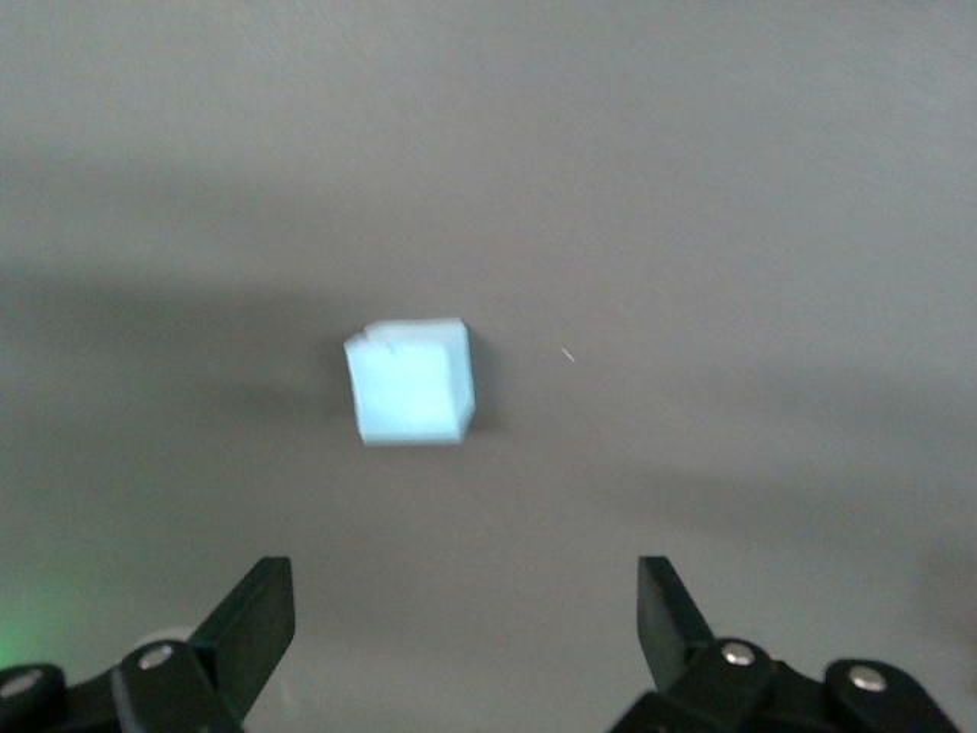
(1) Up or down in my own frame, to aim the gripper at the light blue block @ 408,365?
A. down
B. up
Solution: B
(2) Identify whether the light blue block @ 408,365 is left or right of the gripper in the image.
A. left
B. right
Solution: A
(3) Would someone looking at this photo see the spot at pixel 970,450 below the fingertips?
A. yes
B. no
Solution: B
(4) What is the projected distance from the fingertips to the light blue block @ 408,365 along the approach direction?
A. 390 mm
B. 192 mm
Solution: B
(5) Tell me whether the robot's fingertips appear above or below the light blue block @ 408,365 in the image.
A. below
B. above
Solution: A
